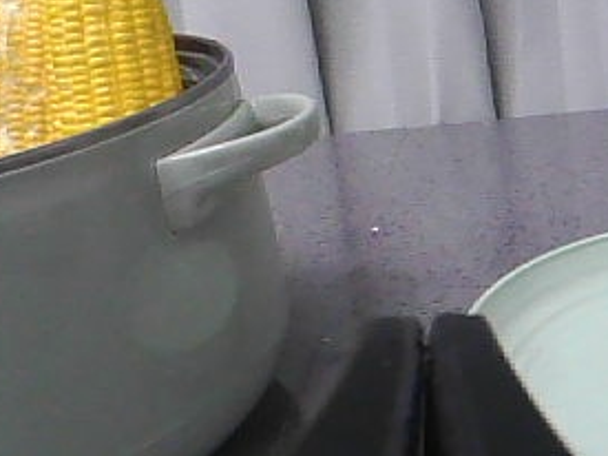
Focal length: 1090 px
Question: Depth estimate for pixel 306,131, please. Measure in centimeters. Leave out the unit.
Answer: 36.5

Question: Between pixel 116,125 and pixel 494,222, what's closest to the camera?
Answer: pixel 116,125

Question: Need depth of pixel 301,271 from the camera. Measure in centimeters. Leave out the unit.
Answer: 57.9

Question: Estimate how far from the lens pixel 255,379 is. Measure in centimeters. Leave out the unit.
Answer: 40.4

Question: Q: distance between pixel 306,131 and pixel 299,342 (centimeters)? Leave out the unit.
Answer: 15.9

